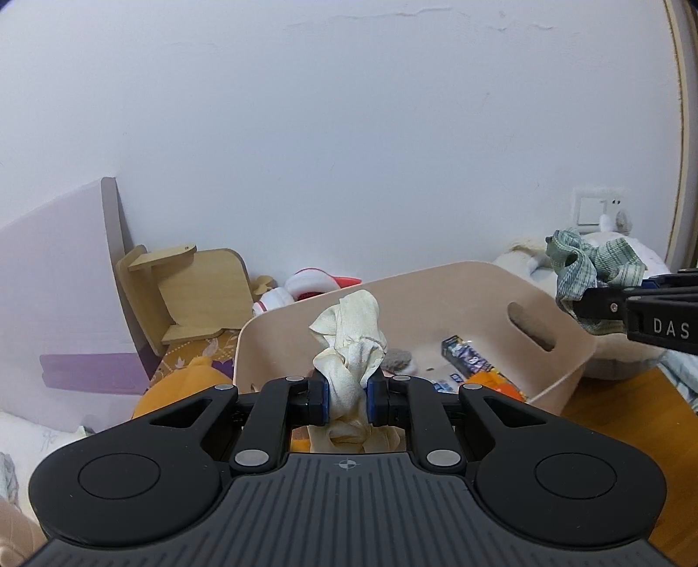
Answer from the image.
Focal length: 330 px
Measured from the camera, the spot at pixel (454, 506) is 4.6 centimeters away.
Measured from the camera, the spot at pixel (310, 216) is 47.2 centimeters away.
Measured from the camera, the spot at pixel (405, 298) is 36.3 centimeters away.
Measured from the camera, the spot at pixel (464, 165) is 44.2 centimeters away.
